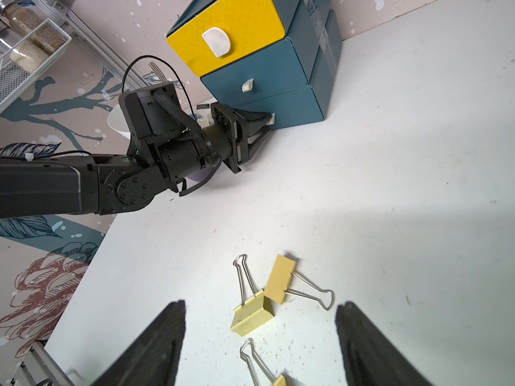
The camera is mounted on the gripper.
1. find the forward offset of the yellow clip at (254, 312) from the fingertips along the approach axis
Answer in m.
0.113 m
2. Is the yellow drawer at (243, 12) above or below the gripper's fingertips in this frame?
above
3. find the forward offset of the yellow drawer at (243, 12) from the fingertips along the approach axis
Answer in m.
0.277 m
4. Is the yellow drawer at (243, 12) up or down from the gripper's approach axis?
up
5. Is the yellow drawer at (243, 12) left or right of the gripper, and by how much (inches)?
left by 0.9 in
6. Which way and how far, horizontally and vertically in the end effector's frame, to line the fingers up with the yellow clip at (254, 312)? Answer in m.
left by 0.006 m, down by 0.158 m
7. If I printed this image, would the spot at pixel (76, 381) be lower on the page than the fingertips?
yes
